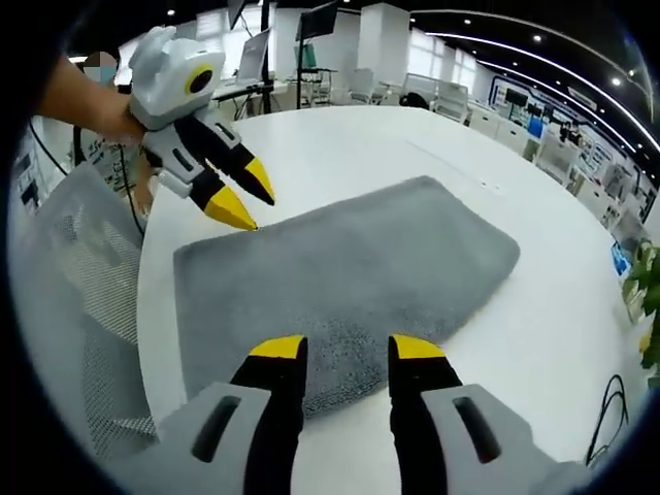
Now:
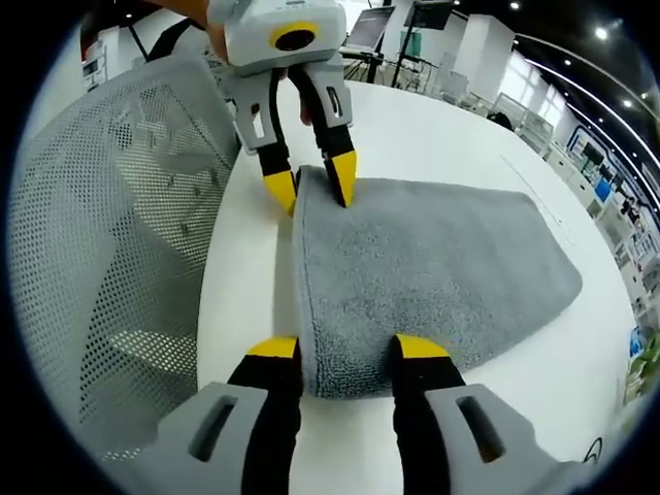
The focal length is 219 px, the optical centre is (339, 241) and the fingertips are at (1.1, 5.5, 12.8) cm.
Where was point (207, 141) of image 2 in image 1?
[117, 241]
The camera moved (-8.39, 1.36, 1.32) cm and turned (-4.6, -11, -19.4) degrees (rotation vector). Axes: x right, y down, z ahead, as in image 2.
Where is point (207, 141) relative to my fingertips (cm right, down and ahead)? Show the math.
In image 1: (117, 241)
Lens distortion: too large to triangulate
Depth ≈ 21.6 cm
Right of the camera ≈ -16.6 cm
Down from the camera ≈ -12.6 cm
Offset = (right, down, depth) - fingertips = (-16.6, -12.6, 21.6) - (1.1, 5.5, 12.8) = (-17.7, -18.1, 8.8) cm
Between the fingers? no
